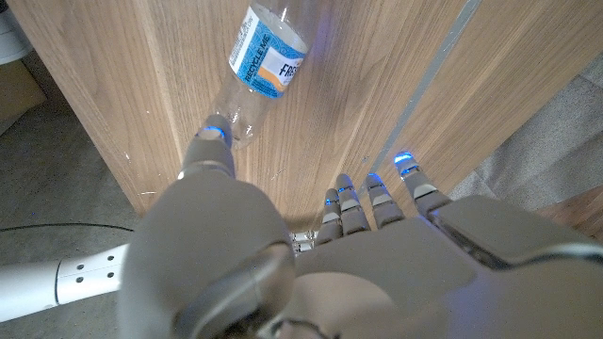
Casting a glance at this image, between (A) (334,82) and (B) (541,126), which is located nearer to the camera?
(A) (334,82)

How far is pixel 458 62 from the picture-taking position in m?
0.30

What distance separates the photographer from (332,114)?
0.33 metres

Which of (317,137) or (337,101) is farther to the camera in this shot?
(317,137)

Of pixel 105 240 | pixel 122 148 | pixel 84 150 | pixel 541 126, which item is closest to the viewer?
pixel 122 148

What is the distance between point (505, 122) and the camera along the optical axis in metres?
0.40

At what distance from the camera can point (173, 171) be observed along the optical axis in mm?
360

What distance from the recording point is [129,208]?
36.01 inches

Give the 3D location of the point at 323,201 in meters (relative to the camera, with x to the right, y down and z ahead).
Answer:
(0.050, 0.046, 0.491)

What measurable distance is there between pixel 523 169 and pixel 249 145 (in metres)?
0.54

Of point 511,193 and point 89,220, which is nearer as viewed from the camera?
point 511,193

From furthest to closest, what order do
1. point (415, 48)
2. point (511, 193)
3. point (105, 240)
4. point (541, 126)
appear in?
point (105, 240)
point (511, 193)
point (541, 126)
point (415, 48)

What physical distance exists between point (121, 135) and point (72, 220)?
0.86 meters

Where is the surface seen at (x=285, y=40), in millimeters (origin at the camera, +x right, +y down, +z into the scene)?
(-15, -115, 186)

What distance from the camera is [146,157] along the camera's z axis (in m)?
0.33

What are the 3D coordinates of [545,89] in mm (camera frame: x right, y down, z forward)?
(414, -141, 355)

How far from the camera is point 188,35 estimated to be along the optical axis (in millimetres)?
227

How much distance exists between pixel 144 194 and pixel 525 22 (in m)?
0.63

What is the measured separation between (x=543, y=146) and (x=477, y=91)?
0.20 meters

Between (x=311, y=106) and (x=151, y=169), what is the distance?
282 millimetres

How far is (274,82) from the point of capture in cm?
21.1

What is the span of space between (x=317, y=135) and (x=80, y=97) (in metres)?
0.31

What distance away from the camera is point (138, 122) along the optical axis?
28.8 centimetres
